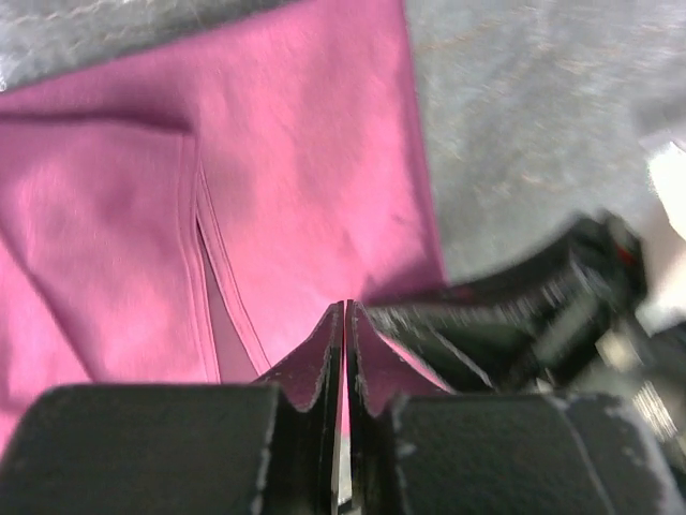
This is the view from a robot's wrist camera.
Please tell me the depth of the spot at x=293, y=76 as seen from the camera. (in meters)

0.161 meters

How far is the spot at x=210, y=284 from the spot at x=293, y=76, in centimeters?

9.5 centimeters

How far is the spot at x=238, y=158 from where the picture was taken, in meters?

0.167 meters

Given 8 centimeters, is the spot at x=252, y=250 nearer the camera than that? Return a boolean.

false

